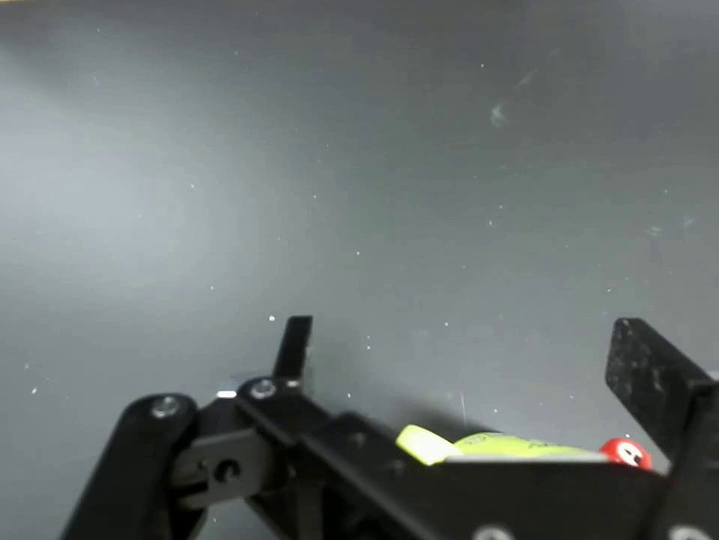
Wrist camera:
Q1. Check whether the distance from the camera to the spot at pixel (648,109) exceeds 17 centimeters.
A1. Yes.

